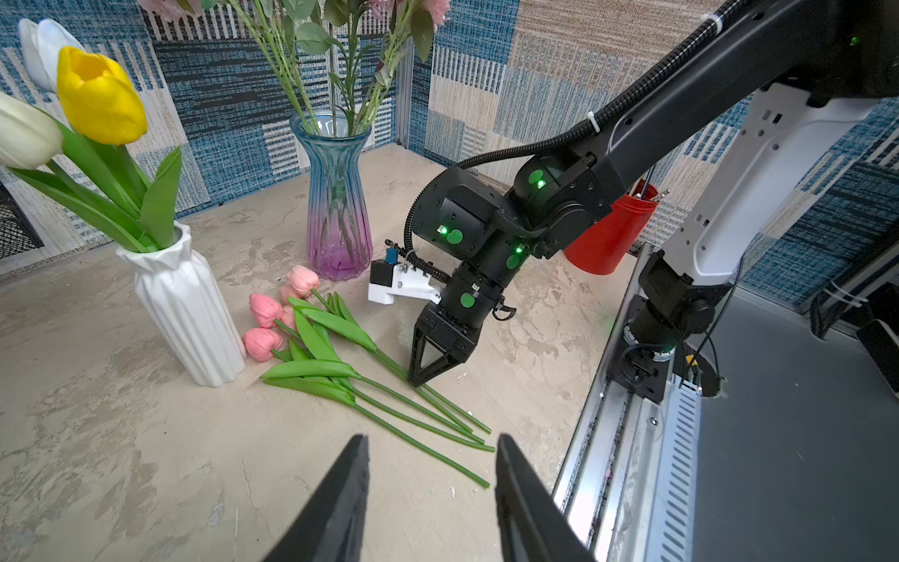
**Question:** From the wrist camera's point of view, how high or low is the yellow tulip at (98,96) relative to the gripper's aim?
**Answer:** That's 9.1 centimeters up, gripper frame.

**Question:** The pink tulip at (263,340) sits on which side of the fingers, left or right?
**Answer:** Left, judging by the image.

**Question:** How far is the white vase from the end of the gripper fingers?
**Answer:** About 29.0 centimeters from the white vase.

**Question:** Compute the lateral displacement of the yellow tulip at (98,96) from the center of the fingertips.
**Answer:** 16.6 centimeters to the left, roughly.

**Question:** Along the approach axis only, how far from the fingertips to the yellow tulip at (98,96)?
**Answer:** Roughly 11.3 centimeters ahead of the tips.

